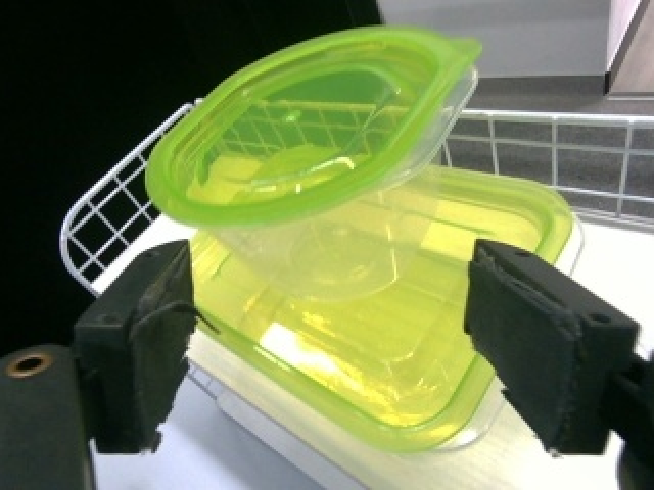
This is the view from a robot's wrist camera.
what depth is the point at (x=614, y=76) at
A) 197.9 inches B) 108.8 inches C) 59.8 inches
C

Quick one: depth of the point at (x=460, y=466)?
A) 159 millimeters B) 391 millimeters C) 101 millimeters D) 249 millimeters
A

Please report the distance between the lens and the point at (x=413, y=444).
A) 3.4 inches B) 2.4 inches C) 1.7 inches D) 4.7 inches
D

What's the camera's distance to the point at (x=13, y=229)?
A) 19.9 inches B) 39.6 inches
B

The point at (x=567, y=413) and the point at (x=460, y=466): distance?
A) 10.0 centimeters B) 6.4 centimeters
A

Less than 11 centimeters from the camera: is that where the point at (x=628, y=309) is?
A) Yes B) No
B

